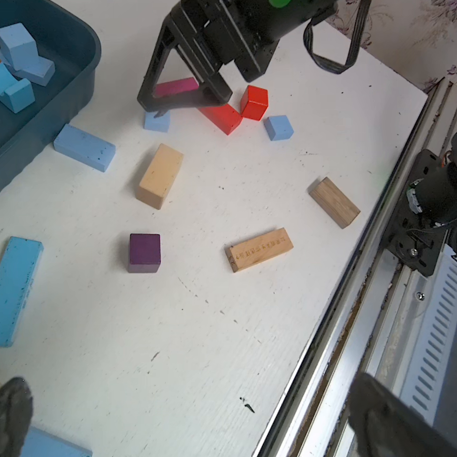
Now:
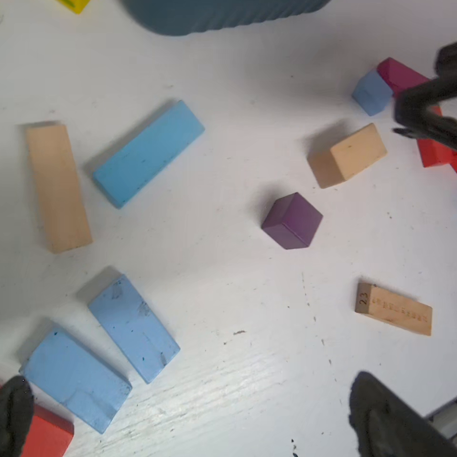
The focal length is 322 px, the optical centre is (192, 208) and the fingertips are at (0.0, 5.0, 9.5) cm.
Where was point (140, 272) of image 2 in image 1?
[52, 377]
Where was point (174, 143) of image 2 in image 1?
[23, 269]
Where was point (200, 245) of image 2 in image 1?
[89, 320]
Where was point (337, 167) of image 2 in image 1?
[152, 192]
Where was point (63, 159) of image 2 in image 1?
out of view
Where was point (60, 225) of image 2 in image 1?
out of view
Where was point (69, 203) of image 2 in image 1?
out of view
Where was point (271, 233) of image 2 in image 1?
[137, 270]
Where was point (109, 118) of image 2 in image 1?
out of view
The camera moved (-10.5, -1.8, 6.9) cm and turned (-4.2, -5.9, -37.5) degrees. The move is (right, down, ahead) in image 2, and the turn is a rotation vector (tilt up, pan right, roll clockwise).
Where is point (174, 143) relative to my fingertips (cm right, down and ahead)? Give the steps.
Match in image 1: (23, 269)
Lens distortion: small
Without the rotation = (23, 269) rotated by (4.2, 5.9, 37.5) degrees = (66, 145)
Parallax in x = 66 - 174 = -108 px
Pixels from centre = 66 - 192 = -126 px
Depth = (focal length * move right - pixels from centre * move ahead) / parallax = (322 * (-10.5) - (-126) * 6.9) / (-108) = (-3381 - (-869.4)) / (-108) = -2511.6 / (-108) = 23.3 cm
Right of the camera ≈ -1.3 cm
Down from the camera ≈ -4.4 cm
From the fingertips = (right, down, depth) - fingertips = (-1.3, -4.4, 23.3) - (0.0, 5.0, 9.5) = (-1.3, -9.4, 13.8) cm
Would the fingertips close on that exact spot? no
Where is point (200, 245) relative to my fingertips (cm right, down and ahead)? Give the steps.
Match in image 1: (89, 320)
Lens distortion: small
Without the rotation = (89, 320) rotated by (4.2, 5.9, 37.5) degrees = (87, 222)
Parallax in x = 87 - 200 = -113 px
Pixels from centre = 87 - 192 = -105 px
Depth = (focal length * move right - pixels from centre * move ahead) / parallax = (322 * (-10.5) - (-105) * 6.9) / (-113) = (-3381 - (-724.5)) / (-113) = -2656.5 / (-113) = 23.5 cm
Right of the camera ≈ 0.6 cm
Down from the camera ≈ 2.5 cm
From the fingertips = (right, down, depth) - fingertips = (0.6, 2.5, 23.5) - (0.0, 5.0, 9.5) = (0.6, -2.5, 14.0) cm
Would the fingertips close on that exact spot? no
